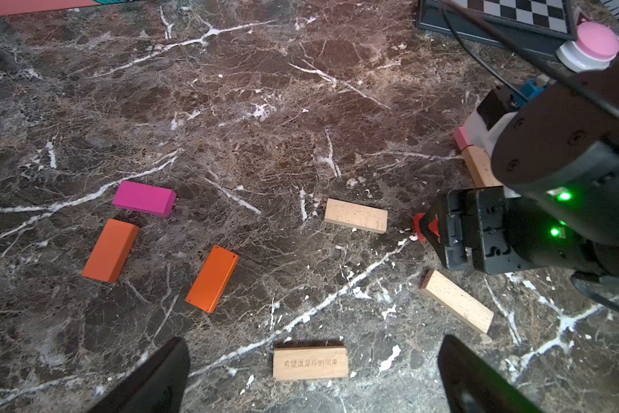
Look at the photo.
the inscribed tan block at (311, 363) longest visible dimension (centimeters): 7.4
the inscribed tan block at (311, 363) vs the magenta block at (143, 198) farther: magenta block
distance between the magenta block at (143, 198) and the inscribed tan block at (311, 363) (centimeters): 25.1
